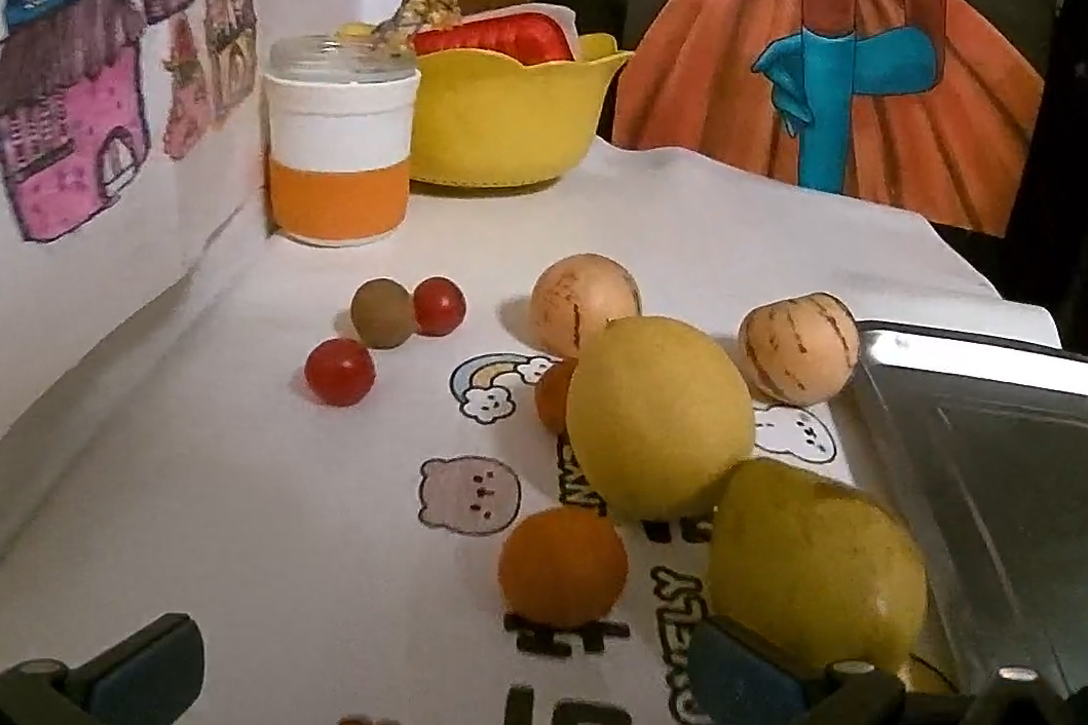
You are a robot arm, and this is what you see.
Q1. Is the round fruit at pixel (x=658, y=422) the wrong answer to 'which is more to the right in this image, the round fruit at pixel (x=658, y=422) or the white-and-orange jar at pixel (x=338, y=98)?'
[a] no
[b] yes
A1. a

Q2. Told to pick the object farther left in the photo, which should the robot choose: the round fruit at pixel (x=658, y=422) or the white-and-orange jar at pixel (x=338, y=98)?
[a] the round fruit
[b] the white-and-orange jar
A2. b

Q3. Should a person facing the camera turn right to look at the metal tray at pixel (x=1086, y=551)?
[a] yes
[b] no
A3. b

